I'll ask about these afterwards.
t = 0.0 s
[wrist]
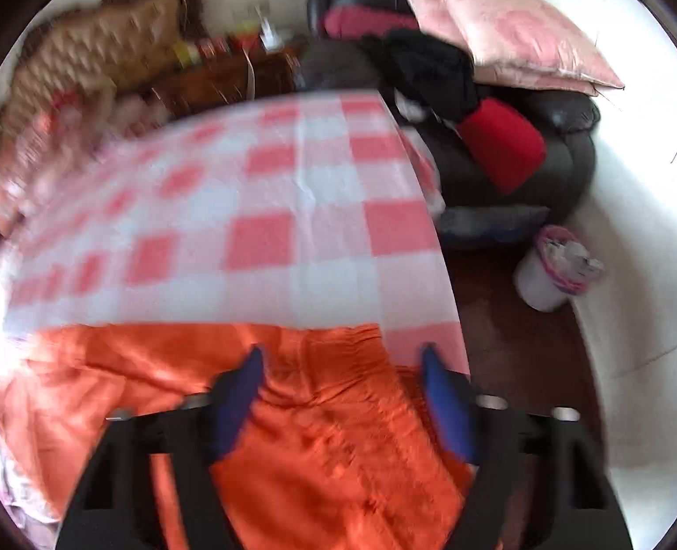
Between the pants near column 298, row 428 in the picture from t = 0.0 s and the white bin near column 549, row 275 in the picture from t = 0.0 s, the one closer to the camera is the pants.
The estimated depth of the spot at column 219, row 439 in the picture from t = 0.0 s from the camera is 6.1 cm.
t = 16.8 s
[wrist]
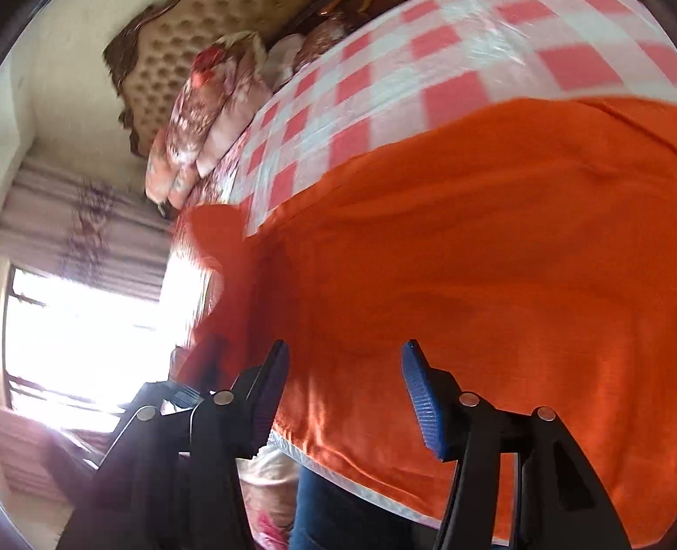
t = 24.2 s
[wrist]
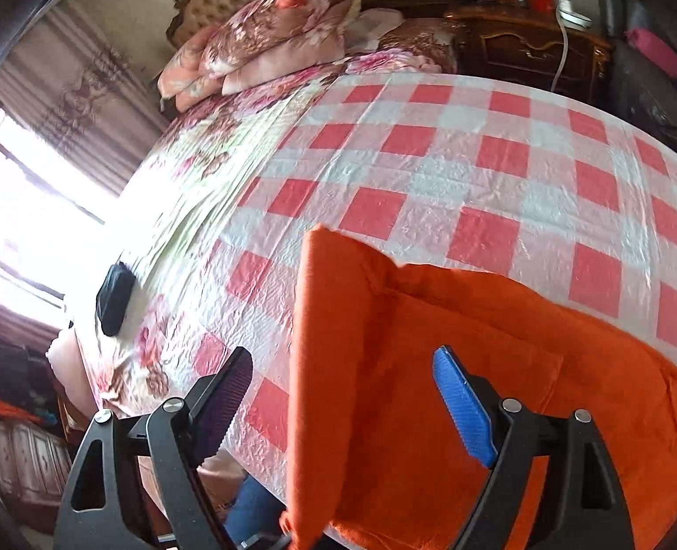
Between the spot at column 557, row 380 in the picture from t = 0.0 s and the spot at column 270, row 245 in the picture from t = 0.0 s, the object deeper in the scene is the spot at column 557, row 380 in the picture from t = 0.0 s.
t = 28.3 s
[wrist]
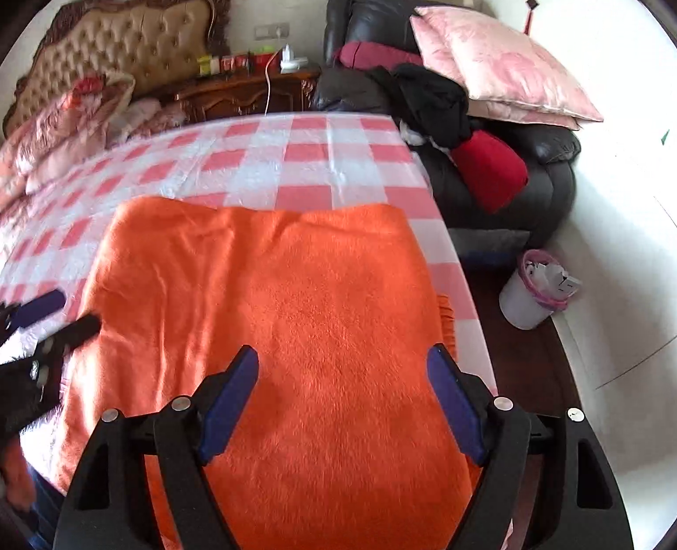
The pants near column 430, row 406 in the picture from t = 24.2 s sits 16.3 cm from the camera.
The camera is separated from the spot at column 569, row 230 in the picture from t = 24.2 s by 17.4 cm.
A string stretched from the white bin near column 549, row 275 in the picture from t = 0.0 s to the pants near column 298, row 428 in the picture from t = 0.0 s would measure 82.8 cm.
